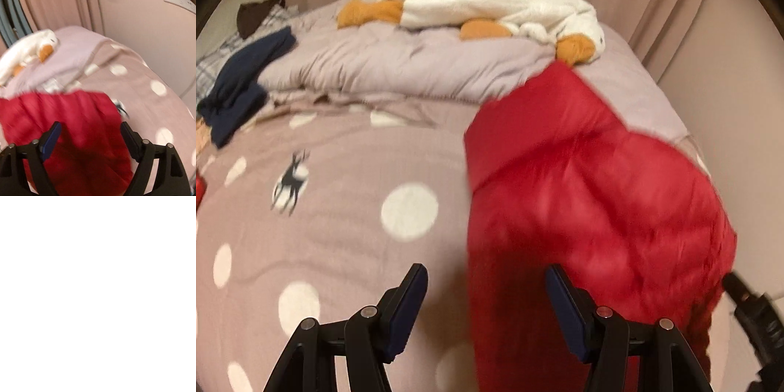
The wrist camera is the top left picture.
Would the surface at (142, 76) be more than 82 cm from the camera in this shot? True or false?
False.
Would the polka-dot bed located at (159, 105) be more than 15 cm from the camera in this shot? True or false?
True.
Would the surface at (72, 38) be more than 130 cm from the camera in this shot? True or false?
False.
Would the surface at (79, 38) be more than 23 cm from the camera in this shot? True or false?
True.
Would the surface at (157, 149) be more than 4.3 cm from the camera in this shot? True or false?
True.
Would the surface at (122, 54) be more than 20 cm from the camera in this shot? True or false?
True.
